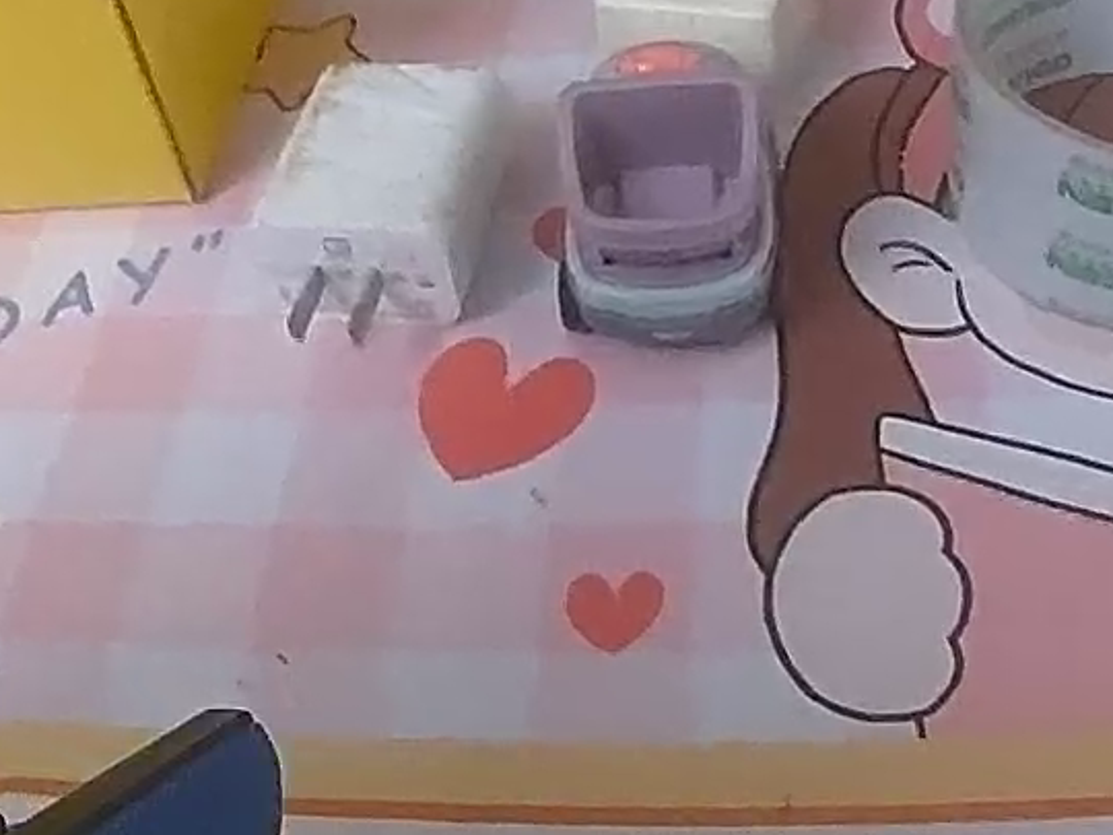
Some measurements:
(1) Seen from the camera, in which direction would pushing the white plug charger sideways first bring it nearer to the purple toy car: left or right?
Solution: Right.
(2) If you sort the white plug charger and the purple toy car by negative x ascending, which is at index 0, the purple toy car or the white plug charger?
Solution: The purple toy car.
